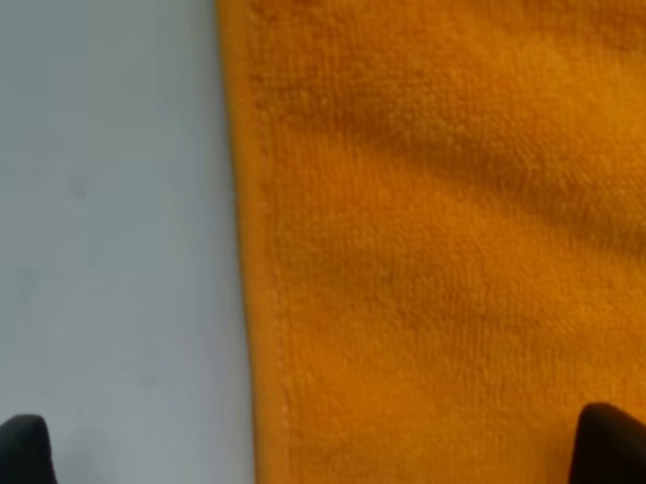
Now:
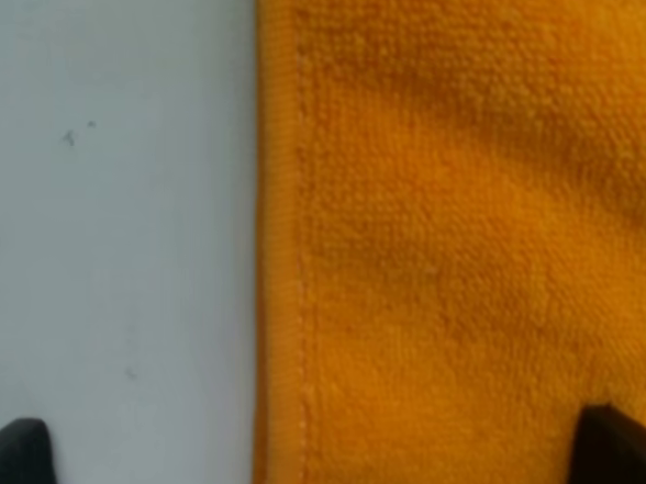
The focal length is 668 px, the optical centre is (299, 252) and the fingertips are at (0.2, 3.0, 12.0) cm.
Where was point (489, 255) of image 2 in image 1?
[430, 256]
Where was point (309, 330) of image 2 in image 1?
[285, 330]
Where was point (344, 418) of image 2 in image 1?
[320, 402]
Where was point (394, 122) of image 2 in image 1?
[340, 155]
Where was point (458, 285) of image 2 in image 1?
[408, 284]
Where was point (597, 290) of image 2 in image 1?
[527, 279]
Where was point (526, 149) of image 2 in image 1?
[452, 168]
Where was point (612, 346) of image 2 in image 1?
[550, 326]
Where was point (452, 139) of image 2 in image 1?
[390, 165]
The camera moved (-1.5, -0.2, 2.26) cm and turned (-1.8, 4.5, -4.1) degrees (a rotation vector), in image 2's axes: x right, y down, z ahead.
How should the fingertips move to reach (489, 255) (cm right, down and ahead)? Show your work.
Same point in image 1: (430, 256)
Lens distortion: small
With the camera's turn undone = (430, 256) rotated by (1.8, -4.5, 4.1) degrees = (376, 242)
Parallax in x = 376 - 489 = -113 px
Pixels from centre = 376 - 299 = 77 px
Depth = (focal length · move right - pixels from centre · move ahead) / parallax = (668 · (-1.5) - 77 · 2.26) / (-113) = (-1002 - 174.02) / (-113) = -1176.02 / (-113) = 10.4 cm
Right of the camera = (x - centre x) · depth / focal length = (489 - 299) · 10.4 / 668 = 3.0 cm
Down from the camera = (y - centre y) · depth / focal length = (255 - 252) · 10.4 / 668 = 0.0 cm
Offset = (right, down, depth) - fingertips = (3.0, 0.0, 10.4) - (0.2, 3.0, 12.0) = (2.8, -3.0, -1.6) cm
Between the fingers? no
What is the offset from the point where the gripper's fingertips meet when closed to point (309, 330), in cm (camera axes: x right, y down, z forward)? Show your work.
Same point in image 1: (285, 330)
Lens distortion: small
With the camera's turn undone = (285, 330) rotated by (1.8, -4.5, 4.1) degrees = (228, 306)
Parallax in x = 228 - 309 = -81 px
Pixels from centre = 228 - 299 = -71 px
Depth = (focal length · move right - pixels from centre · move ahead) / parallax = (668 · (-1.5) - (-71) · 2.26) / (-81) = (-1002 - (-160.46)) / (-81) = -841.54 / (-81) = 10.4 cm
Right of the camera = (x - centre x) · depth / focal length = (309 - 299) · 10.4 / 668 = 0.2 cm
Down from the camera = (y - centre y) · depth / focal length = (330 - 252) · 10.4 / 668 = 1.2 cm
Offset = (right, down, depth) - fingertips = (0.2, 1.2, 10.4) - (0.2, 3.0, 12.0) = (0.0, -1.8, -1.6) cm
Between the fingers? no
